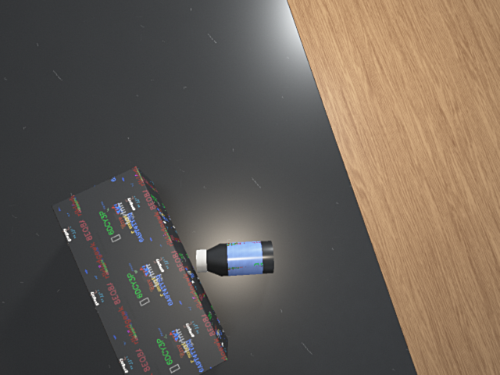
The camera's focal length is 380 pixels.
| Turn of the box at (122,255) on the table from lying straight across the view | 63 deg |
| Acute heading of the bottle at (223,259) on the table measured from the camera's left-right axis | 3 deg |
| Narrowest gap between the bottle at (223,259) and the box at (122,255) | 4 millimetres |
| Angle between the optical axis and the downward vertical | 11 deg |
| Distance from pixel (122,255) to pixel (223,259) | 127 millimetres |
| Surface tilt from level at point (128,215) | 0 deg |
